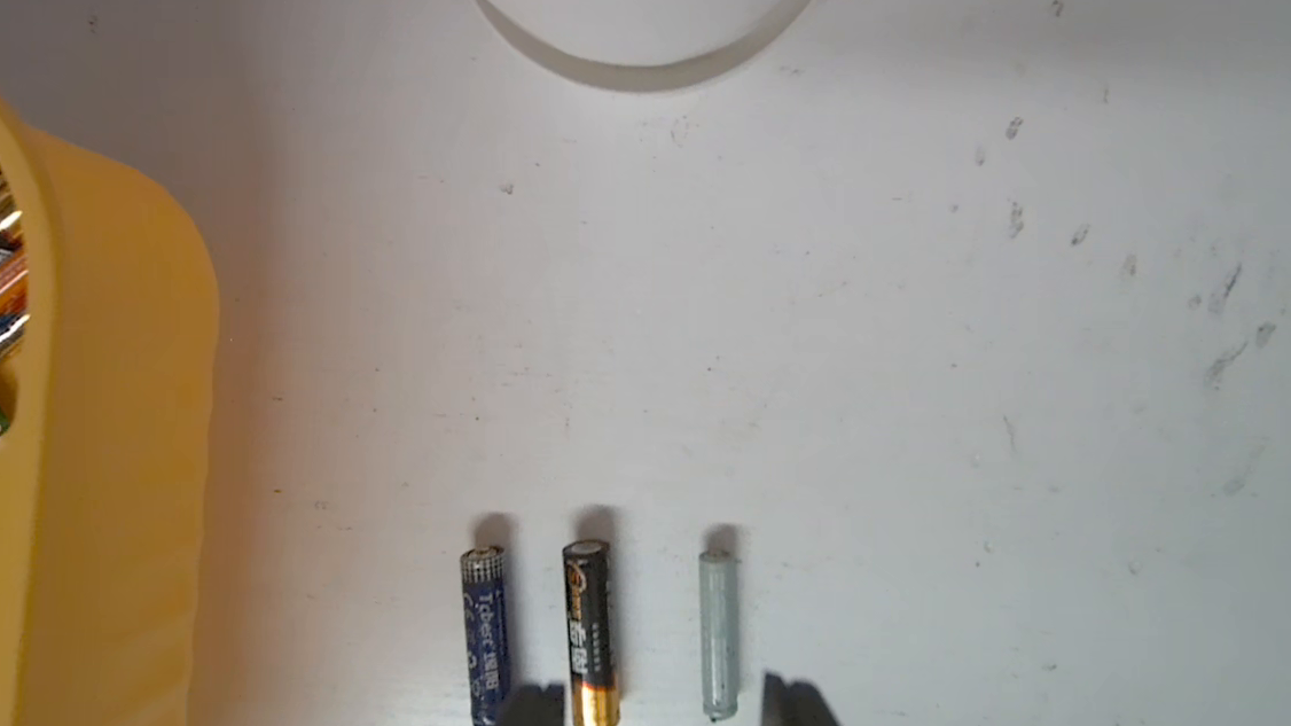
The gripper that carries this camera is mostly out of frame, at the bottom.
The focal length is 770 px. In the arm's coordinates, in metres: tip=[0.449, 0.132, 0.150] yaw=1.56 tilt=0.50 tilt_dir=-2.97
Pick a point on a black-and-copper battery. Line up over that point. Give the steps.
Black-and-copper battery: at (587, 578)
Going straight down, the gripper lands at: (700, 481)
Error right in the image ≈ -0.033 m
Error up in the image ≈ -0.024 m
Image right, in the arm's axes = (cos(yaw), sin(yaw)) = (cos(1.56), sin(1.56)) = (0.011, 1.000)
Image up, in the arm's axes = (-sin(yaw), cos(yaw)) = (-1.000, 0.011)
Move = error right × image right + error up × image up = -0.033 × (0.011, 1.000) + (-0.024) × (-1.000, 0.011) = (0.024, -0.033) m
Goal = tip + move = (0.449, 0.132) + (0.024, -0.033) = (0.473, 0.099) m
Distance to move = √(0.024² + (-0.033)²) = 0.041 m
Lined up already (within 0.02 m)? 0.041 ≥ 0.02, so no
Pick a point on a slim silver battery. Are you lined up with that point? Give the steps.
Slim silver battery: at (717, 568)
Going straight down, the gripper lands at: (700, 481)
Error right in the image ≈ 0.005 m
Error up in the image ≈ -0.021 m
Image right, in the arm's axes = (cos(yaw), sin(yaw)) = (cos(1.56), sin(1.56)) = (0.011, 1.000)
Image up, in the arm's axes = (-sin(yaw), cos(yaw)) = (-1.000, 0.011)
Move = error right × image right + error up × image up = 0.005 × (0.011, 1.000) + (-0.021) × (-1.000, 0.011) = (0.021, 0.005) m
Goal = tip + move = (0.449, 0.132) + (0.021, 0.005) = (0.470, 0.137) m
Distance to move = √(0.021² + 0.005²) = 0.022 m
Lined up (within 0.02 m)? 0.022 ≥ 0.02, so no
